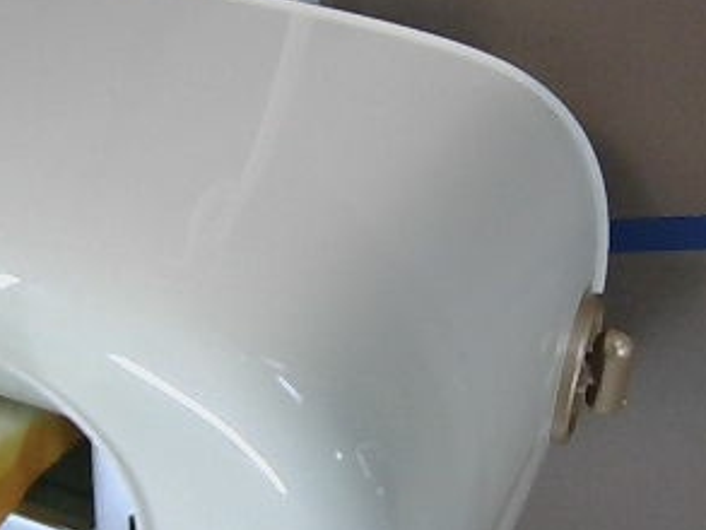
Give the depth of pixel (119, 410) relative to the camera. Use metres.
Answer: About 0.174 metres.
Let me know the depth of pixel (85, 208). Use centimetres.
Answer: About 19.6 centimetres.
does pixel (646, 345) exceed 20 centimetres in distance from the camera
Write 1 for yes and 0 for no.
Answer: 1
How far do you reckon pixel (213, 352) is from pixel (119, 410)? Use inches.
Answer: About 0.7 inches.
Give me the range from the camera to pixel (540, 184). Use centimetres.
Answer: About 25.6 centimetres.
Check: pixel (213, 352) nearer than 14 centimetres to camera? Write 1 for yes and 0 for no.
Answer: 0
